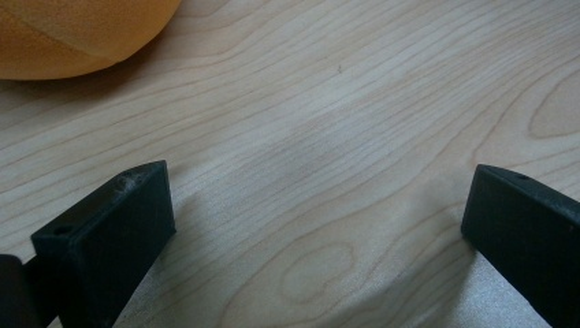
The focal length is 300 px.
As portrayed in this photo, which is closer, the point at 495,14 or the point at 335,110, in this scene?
the point at 335,110

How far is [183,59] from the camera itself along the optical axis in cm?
12.5

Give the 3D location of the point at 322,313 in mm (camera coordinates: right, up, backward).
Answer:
(9, -43, -85)

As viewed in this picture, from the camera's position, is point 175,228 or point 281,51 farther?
point 281,51

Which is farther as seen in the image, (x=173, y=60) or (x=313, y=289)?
(x=173, y=60)

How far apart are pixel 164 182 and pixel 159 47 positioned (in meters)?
0.075

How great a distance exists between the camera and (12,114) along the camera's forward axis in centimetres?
11.4

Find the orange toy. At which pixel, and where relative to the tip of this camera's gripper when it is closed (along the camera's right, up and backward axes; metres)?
(74, 32), offset (-0.070, 0.045, 0.031)

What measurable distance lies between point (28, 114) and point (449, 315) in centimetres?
16.2

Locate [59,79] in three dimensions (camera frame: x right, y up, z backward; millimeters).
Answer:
(-94, 34, -120)

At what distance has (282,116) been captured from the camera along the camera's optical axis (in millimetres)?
113

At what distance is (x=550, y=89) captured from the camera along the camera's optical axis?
12.0 cm

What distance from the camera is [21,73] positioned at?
0.296ft

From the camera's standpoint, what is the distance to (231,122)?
0.112m

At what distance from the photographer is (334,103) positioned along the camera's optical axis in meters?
0.116

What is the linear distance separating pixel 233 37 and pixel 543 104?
0.130 metres

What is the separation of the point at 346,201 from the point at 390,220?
0.050 ft

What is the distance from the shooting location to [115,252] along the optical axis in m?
0.064
